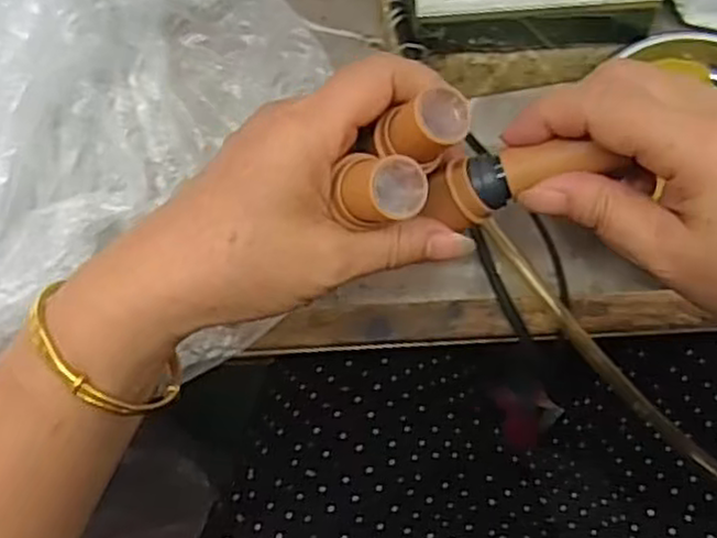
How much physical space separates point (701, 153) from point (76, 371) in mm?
212

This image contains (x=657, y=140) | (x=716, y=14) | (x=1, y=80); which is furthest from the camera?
(x=716, y=14)

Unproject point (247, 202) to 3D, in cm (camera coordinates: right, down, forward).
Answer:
(-3.5, -2.2, 25.6)

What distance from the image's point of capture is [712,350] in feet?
1.59

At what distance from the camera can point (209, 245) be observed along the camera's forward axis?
0.26 meters

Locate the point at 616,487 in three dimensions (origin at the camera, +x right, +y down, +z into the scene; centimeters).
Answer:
(14.9, 12.6, 45.2)

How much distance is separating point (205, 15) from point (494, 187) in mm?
197

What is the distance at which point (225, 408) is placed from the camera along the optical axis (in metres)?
0.82

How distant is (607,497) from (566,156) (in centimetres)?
24.2

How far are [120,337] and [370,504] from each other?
0.23 m

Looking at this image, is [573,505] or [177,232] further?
[573,505]

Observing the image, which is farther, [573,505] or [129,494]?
[129,494]

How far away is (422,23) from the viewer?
1.291 feet

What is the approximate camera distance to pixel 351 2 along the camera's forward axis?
1.400 feet

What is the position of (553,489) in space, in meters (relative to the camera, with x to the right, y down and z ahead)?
(0.110, 0.123, 0.445)

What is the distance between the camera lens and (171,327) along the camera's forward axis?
0.881 feet

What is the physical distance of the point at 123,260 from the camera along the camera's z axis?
0.872 feet

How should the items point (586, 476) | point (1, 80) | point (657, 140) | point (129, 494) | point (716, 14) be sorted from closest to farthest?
point (657, 140), point (1, 80), point (716, 14), point (586, 476), point (129, 494)

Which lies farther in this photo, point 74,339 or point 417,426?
point 417,426

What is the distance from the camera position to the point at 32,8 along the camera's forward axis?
35.2 cm

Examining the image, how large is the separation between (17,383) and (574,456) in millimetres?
342

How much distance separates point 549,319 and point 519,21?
0.492ft

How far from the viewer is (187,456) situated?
0.80 meters
